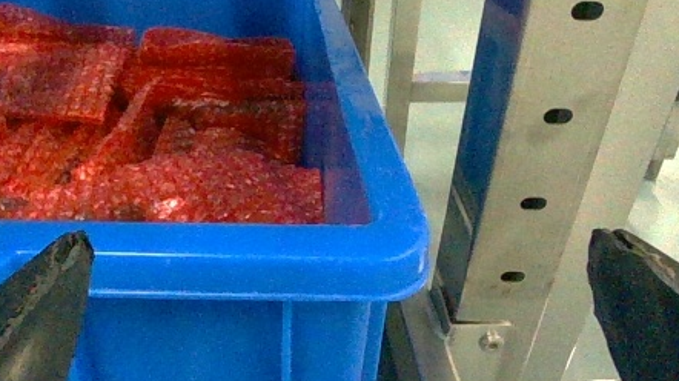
forward end effector travel left to the perforated metal shelf post @ (578, 14):
15.7 centimetres
the perforated metal shelf post @ (578, 14) side relative to gripper (left/right):
right
